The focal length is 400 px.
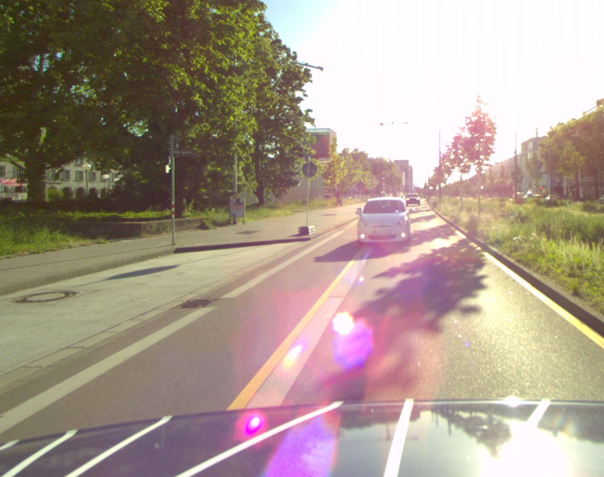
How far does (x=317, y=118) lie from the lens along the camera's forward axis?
35.9 m

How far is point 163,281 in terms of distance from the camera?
9.62m

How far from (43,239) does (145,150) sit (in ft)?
19.3

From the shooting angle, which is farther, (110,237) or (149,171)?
(149,171)

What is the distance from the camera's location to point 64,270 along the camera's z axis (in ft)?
34.3

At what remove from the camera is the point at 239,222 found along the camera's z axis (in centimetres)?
2227

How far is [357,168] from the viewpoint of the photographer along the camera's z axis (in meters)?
75.2

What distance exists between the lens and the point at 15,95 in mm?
23455

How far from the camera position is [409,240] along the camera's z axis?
516 inches

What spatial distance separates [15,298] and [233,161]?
13.0m

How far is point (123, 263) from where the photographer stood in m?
11.3

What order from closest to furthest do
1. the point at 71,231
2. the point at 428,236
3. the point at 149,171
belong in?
1. the point at 428,236
2. the point at 71,231
3. the point at 149,171

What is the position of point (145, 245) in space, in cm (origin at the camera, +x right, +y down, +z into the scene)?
(-448, 13, 1426)

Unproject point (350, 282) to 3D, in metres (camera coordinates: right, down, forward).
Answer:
(1.03, 0.85, 8.04)

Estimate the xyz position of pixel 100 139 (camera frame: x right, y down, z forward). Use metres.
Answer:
(-6.31, -3.39, 15.41)

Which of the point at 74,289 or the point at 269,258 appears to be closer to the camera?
the point at 74,289

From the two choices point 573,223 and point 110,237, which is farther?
point 110,237

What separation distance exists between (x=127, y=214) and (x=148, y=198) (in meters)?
5.89

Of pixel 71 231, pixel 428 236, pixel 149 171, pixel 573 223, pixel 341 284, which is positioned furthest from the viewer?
pixel 149 171

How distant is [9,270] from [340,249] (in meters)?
7.49

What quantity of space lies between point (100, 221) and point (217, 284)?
11.6 metres

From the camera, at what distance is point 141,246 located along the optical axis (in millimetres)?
14216

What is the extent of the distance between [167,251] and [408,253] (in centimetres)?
688
